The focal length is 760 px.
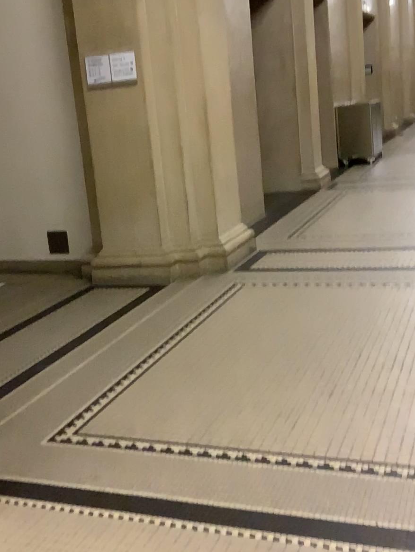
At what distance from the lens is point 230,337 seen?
14.6 feet

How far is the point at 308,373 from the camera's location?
383 centimetres

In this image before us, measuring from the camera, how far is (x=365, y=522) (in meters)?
2.55

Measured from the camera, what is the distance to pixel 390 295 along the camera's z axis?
5.03 m

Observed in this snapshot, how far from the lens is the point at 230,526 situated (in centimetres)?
257

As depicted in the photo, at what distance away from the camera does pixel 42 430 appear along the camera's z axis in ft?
11.2

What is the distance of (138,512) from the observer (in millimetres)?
2712

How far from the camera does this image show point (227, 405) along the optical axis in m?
3.52

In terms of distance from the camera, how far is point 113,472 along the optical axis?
2.99 metres

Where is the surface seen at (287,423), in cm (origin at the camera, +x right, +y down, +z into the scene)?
(34, 63, 329)
